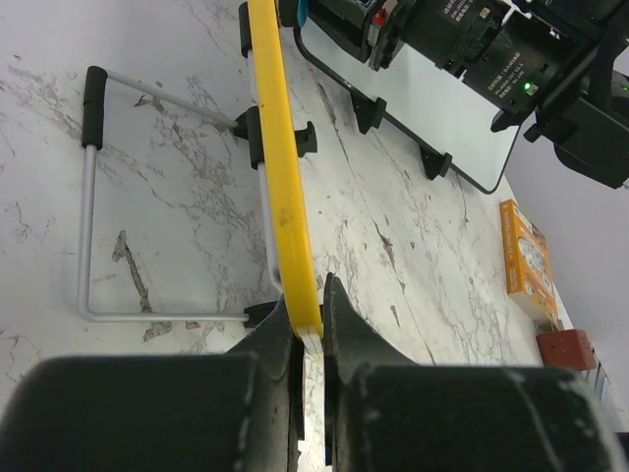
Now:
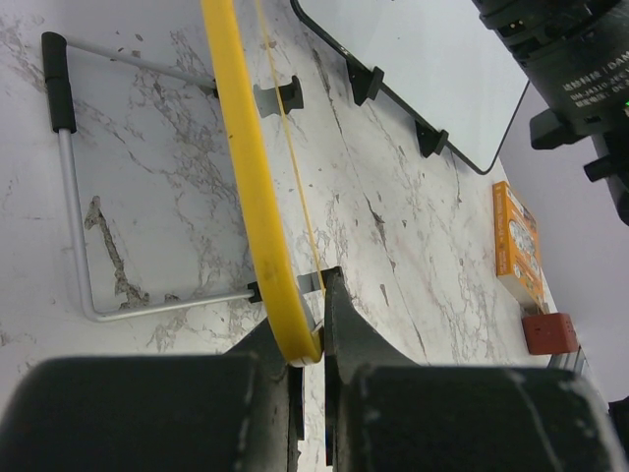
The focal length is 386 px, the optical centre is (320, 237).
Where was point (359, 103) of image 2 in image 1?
[364, 132]
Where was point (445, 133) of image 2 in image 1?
[449, 156]
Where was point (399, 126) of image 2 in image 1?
[404, 151]
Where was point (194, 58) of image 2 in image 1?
[208, 99]
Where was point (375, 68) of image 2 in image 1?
[378, 98]
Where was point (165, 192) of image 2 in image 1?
[184, 224]
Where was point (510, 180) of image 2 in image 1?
[517, 198]
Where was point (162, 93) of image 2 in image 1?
[180, 133]
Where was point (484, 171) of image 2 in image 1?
[489, 190]
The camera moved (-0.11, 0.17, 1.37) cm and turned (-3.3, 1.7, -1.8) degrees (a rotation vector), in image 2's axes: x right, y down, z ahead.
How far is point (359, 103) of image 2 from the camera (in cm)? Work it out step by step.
Match in image 1: (364, 132)
Lens distortion: small
Without the rotation = (364, 132) rotated by (3.3, -1.7, 1.8) degrees = (357, 109)
Disparity in y = 109 - 103 = 6 px, too small to triangulate
Depth ≈ 40.2 cm
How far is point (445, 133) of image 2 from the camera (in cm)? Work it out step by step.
Match in image 1: (449, 156)
Lens distortion: small
Without the rotation = (449, 156) rotated by (3.3, -1.7, 1.8) degrees = (441, 137)
Disparity in x = 441 - 445 = -4 px, too small to triangulate
Depth ≈ 48.5 cm
